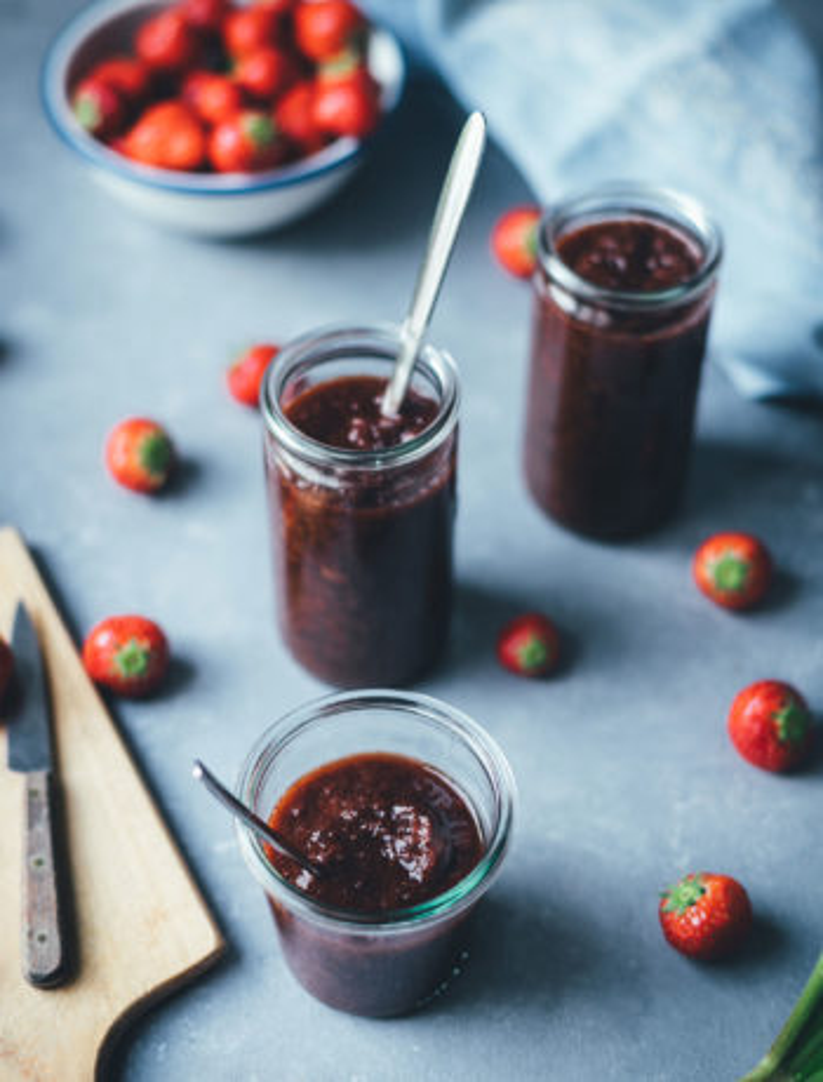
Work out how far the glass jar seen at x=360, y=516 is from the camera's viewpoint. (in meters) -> 0.759
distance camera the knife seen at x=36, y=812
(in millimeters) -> 767
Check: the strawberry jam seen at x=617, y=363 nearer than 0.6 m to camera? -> No.
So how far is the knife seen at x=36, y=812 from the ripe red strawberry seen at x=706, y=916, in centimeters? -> 24.7
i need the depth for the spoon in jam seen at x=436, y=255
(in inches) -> 29.4
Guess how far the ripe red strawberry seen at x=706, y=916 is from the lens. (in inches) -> 29.5
